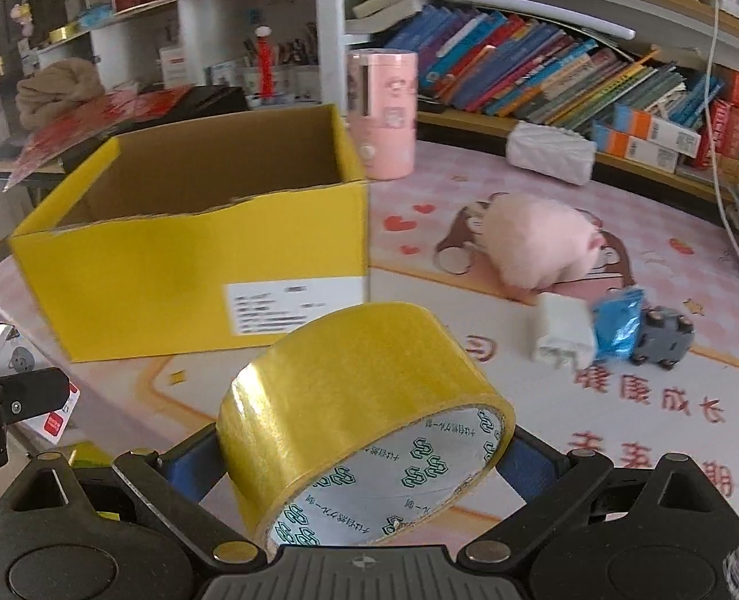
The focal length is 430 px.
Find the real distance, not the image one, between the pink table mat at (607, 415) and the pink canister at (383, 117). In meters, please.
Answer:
0.39
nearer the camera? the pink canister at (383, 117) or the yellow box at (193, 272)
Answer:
yellow box
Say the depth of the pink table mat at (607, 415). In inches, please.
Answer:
10
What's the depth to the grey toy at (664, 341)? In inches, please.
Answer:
10
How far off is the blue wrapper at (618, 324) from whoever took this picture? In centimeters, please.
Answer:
26
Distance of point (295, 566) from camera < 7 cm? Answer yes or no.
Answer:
Yes
